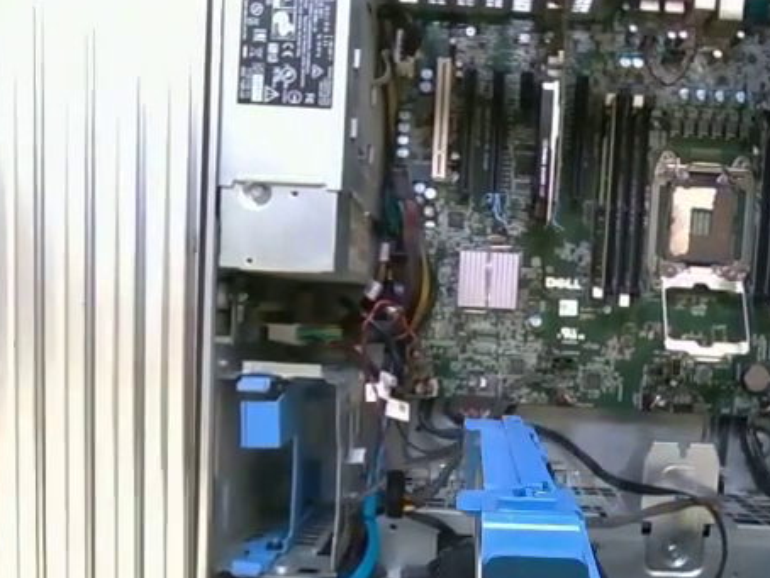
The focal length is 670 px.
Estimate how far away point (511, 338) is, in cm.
50.2
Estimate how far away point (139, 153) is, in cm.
51.6
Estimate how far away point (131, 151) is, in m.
0.516
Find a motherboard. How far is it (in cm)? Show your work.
Location: (619, 158)
Opposite edges: (594, 405), (615, 20)
Span in pixels = √((615 - 594)² + (405 - 20)²) = 386 px
True span ≈ 28.4 cm
Depth = focal length × true span / span in pixels = 670 × 28.4 / 386 = 49.3 cm
